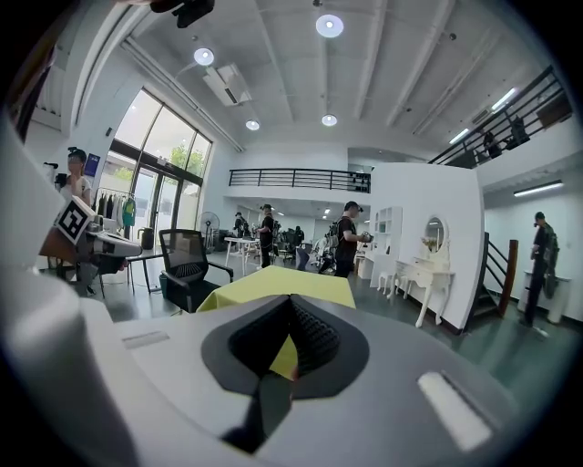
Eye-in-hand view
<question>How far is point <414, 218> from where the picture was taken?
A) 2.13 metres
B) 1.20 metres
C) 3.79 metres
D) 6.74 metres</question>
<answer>A)</answer>
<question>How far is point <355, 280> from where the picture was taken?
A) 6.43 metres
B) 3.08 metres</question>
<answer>B)</answer>
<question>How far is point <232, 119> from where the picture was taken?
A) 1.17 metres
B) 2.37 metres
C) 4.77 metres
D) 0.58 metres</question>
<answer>C)</answer>
